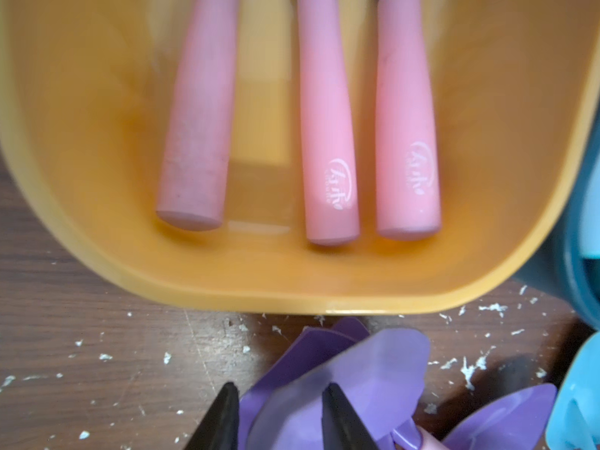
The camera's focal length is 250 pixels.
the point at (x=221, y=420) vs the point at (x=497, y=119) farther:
the point at (x=497, y=119)
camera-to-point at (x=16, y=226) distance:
11 cm
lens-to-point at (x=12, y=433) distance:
12 cm
